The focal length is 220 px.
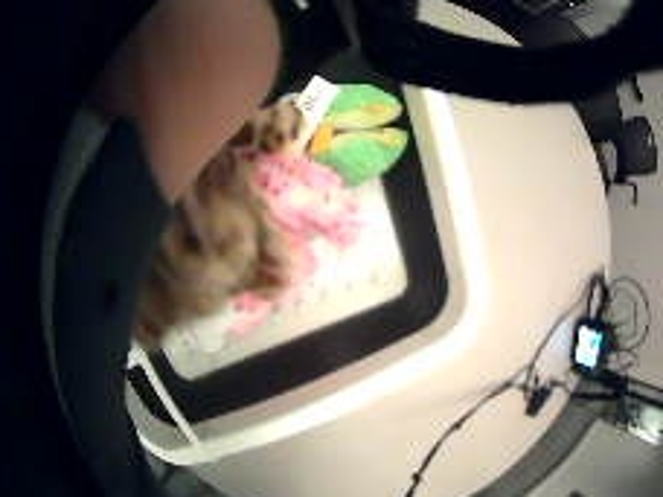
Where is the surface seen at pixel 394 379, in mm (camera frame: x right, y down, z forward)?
(41, 96, 140)

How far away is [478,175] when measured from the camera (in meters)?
0.25

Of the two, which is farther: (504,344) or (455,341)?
(504,344)

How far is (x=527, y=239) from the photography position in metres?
0.26

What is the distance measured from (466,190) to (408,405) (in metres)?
0.29

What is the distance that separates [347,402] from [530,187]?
1.328ft

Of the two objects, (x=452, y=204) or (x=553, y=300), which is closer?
(x=452, y=204)

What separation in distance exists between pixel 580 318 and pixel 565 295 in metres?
0.14

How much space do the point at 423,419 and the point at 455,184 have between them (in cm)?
33.9

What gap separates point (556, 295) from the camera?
0.28 metres

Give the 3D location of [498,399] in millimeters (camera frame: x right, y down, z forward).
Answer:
(307, 301, 282)

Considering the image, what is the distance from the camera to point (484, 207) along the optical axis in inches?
9.91

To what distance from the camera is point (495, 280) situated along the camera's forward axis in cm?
26.0

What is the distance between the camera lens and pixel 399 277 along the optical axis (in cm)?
22.6

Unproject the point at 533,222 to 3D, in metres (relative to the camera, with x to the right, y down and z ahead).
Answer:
(0.328, -0.051, 0.263)

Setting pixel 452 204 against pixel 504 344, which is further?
pixel 504 344

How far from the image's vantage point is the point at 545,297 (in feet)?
0.90

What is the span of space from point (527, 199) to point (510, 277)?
0.454 feet

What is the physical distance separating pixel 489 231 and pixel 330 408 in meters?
0.29

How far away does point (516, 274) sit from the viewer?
0.26m

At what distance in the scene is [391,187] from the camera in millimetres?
218
